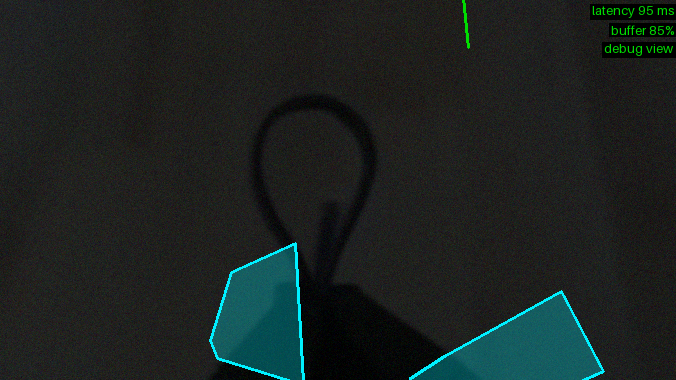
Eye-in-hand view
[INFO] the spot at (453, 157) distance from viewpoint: 24.9 cm
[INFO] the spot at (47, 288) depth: 24.4 cm
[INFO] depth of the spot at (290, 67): 28.1 cm
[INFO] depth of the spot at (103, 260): 24.7 cm
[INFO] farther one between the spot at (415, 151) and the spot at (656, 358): The spot at (415, 151)
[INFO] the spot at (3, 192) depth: 26.9 cm
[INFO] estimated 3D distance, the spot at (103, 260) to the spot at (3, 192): 6.4 cm
